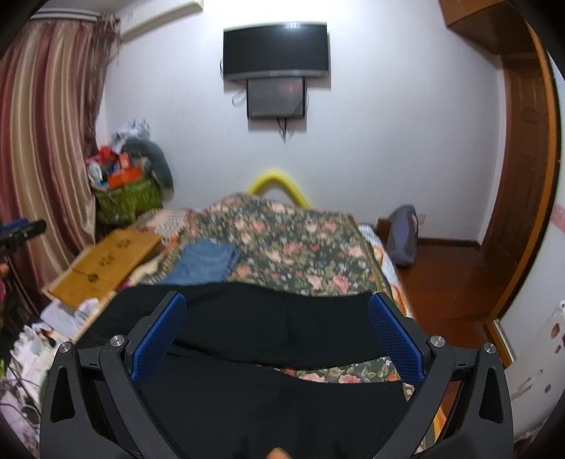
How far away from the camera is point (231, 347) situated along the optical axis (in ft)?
1.040

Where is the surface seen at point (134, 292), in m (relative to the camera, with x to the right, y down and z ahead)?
(-0.351, 0.143, 0.448)

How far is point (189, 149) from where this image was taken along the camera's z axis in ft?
5.071

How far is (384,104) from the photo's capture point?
1.201m

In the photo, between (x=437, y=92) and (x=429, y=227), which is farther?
(x=429, y=227)

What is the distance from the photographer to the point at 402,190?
4.856 feet

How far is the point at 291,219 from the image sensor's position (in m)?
0.828

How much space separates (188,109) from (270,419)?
5.970 ft

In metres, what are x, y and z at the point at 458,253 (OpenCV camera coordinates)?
(1.672, 0.171, 1.473)

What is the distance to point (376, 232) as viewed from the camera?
1.007m

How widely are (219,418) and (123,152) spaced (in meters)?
1.840

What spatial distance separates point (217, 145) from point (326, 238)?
122.5 centimetres

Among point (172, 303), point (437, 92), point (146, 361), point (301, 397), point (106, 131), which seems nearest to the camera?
point (146, 361)

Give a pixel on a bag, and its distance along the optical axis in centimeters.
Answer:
(403,237), 135.1 centimeters

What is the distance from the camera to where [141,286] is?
0.466 metres

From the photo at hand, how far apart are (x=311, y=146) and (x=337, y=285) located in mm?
1186

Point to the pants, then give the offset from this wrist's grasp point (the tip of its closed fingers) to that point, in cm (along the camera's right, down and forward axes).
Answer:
[268,328], offset (-1.4, 13.6, 24.7)

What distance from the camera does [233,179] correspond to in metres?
1.634

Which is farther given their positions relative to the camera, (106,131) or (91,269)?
(106,131)
